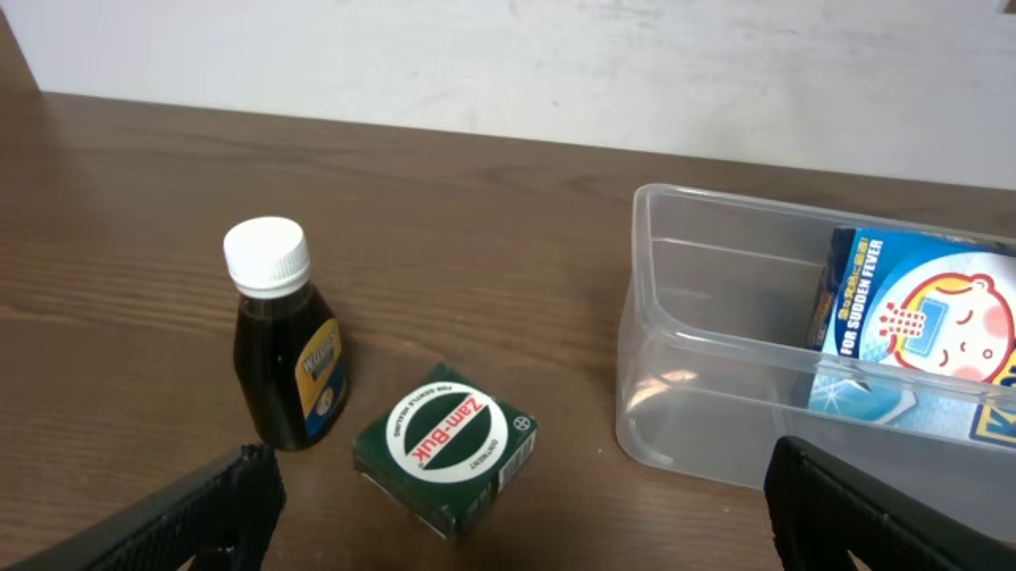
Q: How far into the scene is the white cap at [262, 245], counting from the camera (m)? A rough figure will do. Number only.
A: 0.20
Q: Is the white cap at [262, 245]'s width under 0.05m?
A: yep
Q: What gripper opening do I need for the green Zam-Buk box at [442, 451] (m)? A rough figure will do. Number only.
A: 0.06
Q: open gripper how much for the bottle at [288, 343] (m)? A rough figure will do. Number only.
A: 0.04
